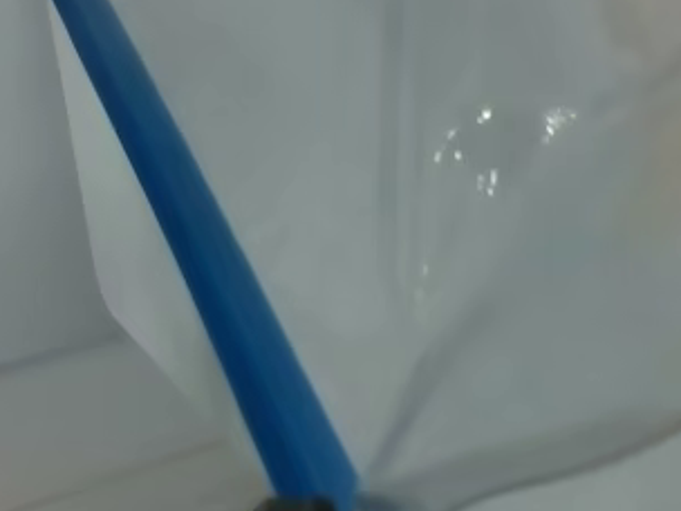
what depth is the surface at (10, 3) at
Answer in feet.
Answer:
2.7 feet, roughly.
I'm trying to figure out if the surface at (32, 30) or the surface at (5, 440) is closer to the camera. Which?
Answer:
The surface at (32, 30), by the look of it.
What's the depth to the surface at (135, 500) (feet)?
Answer:
It's 4.4 feet away.
The surface at (59, 420) is how far from the camera (feet)?
Answer:
About 4.1 feet from the camera.
Find the distance between the surface at (79, 429) and the camera. Answer in feet.
Answer:
Maybe 4.2 feet.
Distance, the surface at (135, 500) to the surface at (32, 30) (feet)?
Answer:
2.1 feet or so.
From this vantage point, how far off is the surface at (25, 429) (feet)?
Answer:
It's about 4.1 feet away.
Estimate the true distance between the surface at (59, 420) and the surface at (10, 3). Answer in feet.
Answer:
Looks like 1.8 feet.
